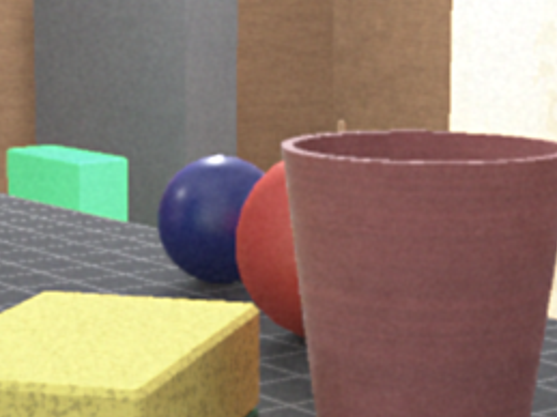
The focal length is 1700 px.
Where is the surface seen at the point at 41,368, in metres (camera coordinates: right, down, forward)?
(-0.062, 0.042, 0.441)

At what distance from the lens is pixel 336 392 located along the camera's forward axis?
471 millimetres

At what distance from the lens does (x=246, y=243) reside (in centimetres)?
62.9

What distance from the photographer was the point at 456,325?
452mm

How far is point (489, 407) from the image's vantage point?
0.46 metres

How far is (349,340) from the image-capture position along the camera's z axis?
1.515 ft

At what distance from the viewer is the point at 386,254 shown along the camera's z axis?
0.45 metres

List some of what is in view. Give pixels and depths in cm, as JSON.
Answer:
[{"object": "sponge", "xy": [72, 413], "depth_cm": 42.4}, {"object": "cup", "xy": [426, 297], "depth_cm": 45.0}]

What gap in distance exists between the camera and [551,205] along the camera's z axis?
0.46 meters

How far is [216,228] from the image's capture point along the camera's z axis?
727 millimetres
